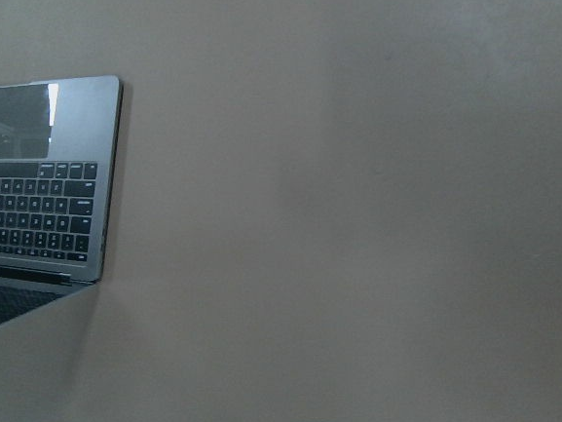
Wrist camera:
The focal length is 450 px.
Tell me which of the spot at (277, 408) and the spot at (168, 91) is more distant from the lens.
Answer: the spot at (168, 91)
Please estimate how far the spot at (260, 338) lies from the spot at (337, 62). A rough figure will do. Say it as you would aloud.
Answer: two hundred forty-two millimetres
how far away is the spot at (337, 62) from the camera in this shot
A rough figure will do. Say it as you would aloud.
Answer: three hundred eighty-two millimetres
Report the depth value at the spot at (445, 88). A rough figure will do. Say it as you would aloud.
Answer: three hundred forty-seven millimetres
